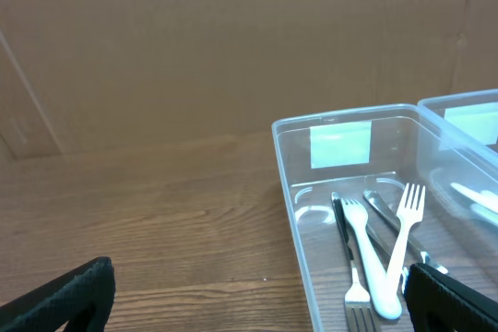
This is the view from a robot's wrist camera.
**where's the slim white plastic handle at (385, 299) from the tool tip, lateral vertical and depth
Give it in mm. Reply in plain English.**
It needs 106 mm right, 143 mm down and 109 mm forward.

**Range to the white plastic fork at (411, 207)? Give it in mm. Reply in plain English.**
About 355 mm from the camera.

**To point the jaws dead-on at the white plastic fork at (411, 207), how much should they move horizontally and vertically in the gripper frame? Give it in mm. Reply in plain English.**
The in-plane displacement from the gripper axis to the white plastic fork at (411, 207) amounts to 178 mm right and 127 mm down.

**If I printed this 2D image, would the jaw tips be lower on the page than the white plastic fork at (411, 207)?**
Yes.

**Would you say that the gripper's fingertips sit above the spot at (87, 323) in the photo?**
Yes.

